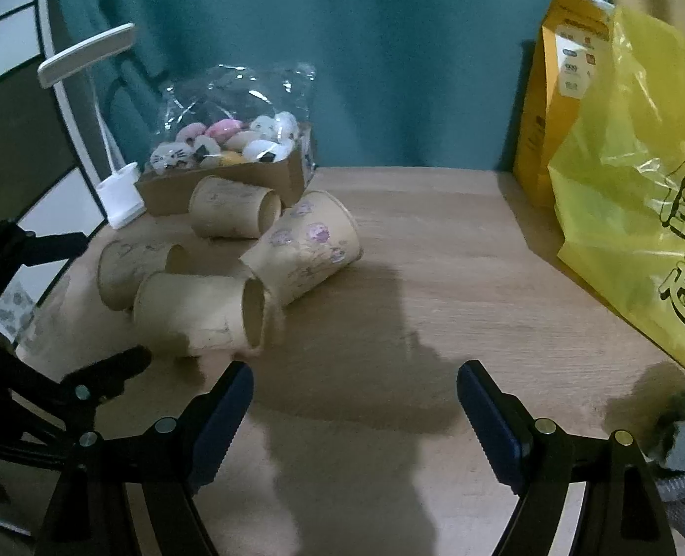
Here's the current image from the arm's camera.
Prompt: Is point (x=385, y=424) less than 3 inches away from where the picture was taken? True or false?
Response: False.

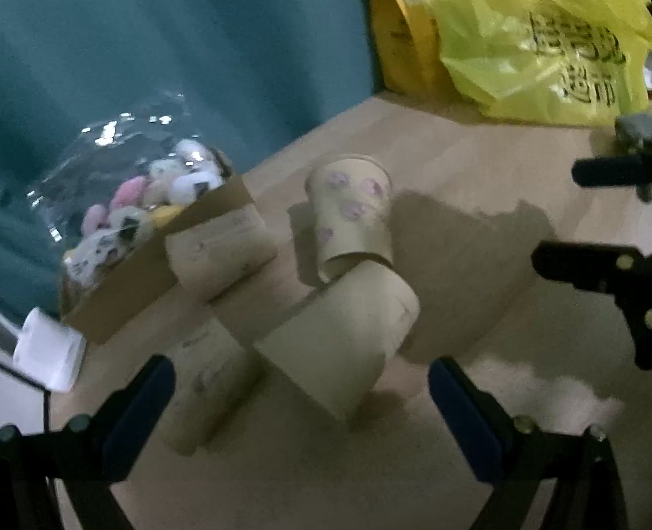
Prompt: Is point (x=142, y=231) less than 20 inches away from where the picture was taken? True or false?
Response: True.

